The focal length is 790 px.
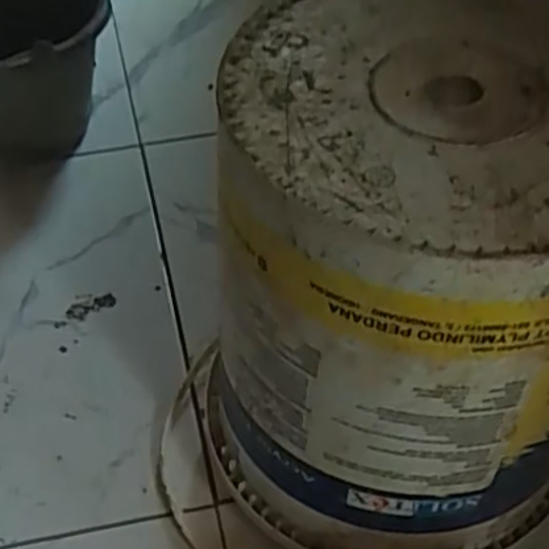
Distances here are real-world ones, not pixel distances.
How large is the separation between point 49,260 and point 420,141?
551mm

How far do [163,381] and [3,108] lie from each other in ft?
1.16

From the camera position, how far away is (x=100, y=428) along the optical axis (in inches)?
28.58

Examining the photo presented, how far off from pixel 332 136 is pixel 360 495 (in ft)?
0.82

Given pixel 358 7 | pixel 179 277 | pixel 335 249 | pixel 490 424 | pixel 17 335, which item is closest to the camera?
pixel 335 249

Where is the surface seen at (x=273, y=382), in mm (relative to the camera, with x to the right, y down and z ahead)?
(-1, 69, 504)

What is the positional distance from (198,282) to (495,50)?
18.59 inches

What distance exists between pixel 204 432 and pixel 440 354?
0.36m

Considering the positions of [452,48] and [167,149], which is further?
[167,149]

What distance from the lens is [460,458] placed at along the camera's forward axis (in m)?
0.49

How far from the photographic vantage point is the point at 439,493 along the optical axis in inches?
20.46

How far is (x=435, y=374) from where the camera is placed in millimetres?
426

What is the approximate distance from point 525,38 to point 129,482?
0.47 m

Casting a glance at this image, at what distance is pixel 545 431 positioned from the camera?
495mm

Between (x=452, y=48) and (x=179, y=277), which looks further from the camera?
(x=179, y=277)

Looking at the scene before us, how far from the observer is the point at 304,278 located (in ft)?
1.37

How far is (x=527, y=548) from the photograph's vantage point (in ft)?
2.14

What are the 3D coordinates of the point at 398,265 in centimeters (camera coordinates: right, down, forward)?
(5.7, -0.4, 37.5)

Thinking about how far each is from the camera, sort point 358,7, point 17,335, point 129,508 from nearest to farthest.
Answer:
point 358,7, point 129,508, point 17,335

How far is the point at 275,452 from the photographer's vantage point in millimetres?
559

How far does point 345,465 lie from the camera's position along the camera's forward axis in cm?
51.6

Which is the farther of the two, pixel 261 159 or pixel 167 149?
pixel 167 149

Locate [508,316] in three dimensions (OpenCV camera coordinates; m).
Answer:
(0.114, 0.021, 0.393)
